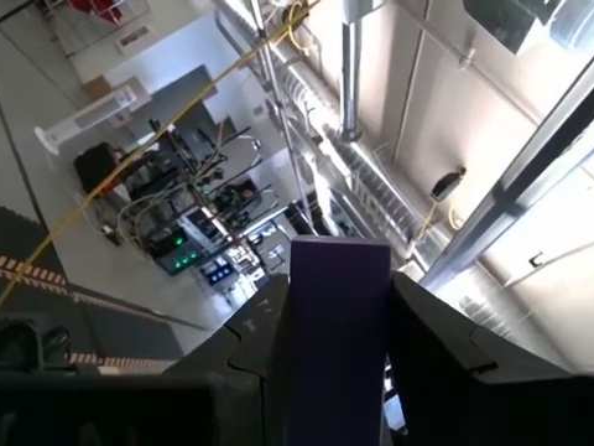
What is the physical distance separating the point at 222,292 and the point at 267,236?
3.259 ft

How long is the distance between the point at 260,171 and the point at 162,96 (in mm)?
1488

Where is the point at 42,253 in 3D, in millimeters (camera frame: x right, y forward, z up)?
(-1570, 2441, -188)

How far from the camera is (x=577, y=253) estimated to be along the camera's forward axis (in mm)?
2923

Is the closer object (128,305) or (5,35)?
(128,305)

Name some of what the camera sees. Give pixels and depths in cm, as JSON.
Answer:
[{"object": "purple block", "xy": [339, 311], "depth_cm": 9.3}]

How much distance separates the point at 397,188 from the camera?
437.2 cm

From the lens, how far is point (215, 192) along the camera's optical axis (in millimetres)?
4876

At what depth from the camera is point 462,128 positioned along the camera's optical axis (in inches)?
130.53

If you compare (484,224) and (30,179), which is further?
(30,179)

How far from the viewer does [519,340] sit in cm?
367.3

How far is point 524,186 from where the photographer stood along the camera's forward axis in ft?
5.848

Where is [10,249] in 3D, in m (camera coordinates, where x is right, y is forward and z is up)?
(-1.557, 2.144, -0.145)

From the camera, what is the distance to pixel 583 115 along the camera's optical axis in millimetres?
1329

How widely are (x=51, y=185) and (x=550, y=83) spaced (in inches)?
138.47

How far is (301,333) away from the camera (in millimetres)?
93

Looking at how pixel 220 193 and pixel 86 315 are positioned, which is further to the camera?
pixel 220 193

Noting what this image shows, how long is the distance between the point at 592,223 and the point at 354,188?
283.4cm
